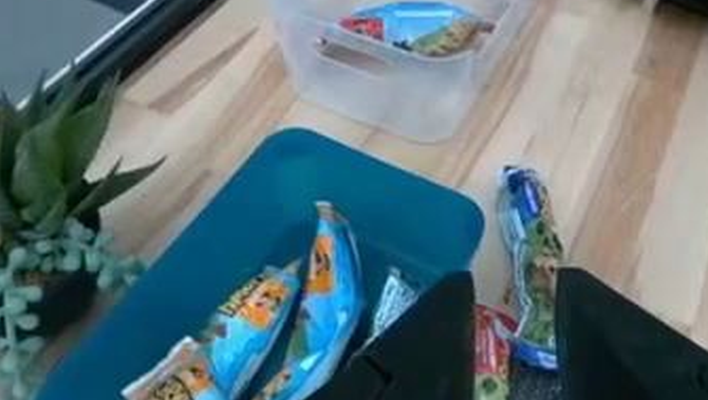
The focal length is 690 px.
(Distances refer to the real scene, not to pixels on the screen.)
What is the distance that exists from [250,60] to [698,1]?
357 millimetres

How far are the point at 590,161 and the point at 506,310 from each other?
0.429 ft

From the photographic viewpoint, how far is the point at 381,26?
0.497 metres

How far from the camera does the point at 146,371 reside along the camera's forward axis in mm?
342

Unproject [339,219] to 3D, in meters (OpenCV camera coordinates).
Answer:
(-0.007, 0.010, 0.383)

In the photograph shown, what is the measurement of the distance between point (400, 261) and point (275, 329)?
0.080 m

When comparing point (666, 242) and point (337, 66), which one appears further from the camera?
point (337, 66)

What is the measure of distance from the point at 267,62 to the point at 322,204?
171 millimetres

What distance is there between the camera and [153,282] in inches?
12.97

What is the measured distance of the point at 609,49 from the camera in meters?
0.511

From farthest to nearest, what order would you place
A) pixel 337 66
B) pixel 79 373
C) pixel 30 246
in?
pixel 337 66 > pixel 30 246 > pixel 79 373

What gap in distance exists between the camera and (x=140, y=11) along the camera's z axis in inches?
20.54

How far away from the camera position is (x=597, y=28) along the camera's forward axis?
20.79 inches

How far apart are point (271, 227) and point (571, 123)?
22.0 cm

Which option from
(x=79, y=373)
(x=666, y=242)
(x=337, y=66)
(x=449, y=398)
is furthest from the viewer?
(x=337, y=66)

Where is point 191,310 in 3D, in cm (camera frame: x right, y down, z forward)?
(-7.9, 5.4, 35.7)

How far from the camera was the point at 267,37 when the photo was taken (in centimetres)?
52.8

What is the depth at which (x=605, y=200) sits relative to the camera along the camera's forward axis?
423 mm

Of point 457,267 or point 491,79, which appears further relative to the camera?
point 491,79

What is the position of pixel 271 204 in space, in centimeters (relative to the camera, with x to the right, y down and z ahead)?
(-4.4, 0.2, 39.2)

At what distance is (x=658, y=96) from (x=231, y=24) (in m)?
0.327

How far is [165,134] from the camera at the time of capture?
1.543 feet

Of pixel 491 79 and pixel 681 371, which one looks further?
pixel 491 79
